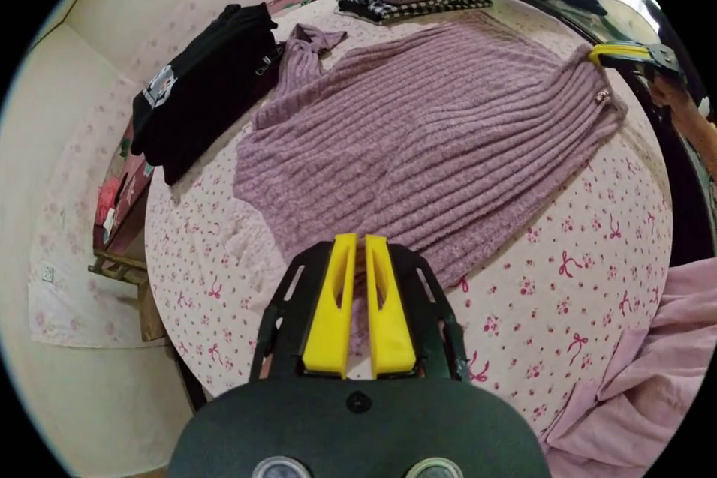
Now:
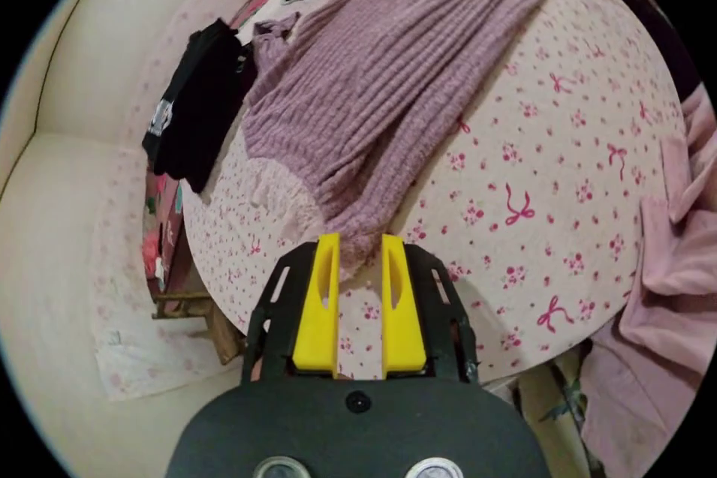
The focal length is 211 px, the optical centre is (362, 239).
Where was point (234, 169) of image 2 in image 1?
[214, 186]
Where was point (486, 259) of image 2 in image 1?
hidden
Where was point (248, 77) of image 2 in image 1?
[265, 83]
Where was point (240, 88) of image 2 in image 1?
[253, 90]
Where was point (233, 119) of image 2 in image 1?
[233, 123]
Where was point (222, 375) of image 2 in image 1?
[140, 350]
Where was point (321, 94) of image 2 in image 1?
[336, 166]
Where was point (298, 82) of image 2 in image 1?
[316, 128]
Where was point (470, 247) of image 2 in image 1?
hidden
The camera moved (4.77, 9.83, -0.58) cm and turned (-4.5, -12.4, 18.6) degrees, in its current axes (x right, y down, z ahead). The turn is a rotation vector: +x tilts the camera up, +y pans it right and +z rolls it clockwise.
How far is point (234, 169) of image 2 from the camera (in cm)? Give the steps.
Same point in image 1: (214, 186)
Lens distortion: too large to triangulate
Estimated depth ≈ 37.8 cm
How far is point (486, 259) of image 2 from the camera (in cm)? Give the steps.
Same point in image 1: hidden, so can't triangulate
Estimated depth ≈ 16.1 cm
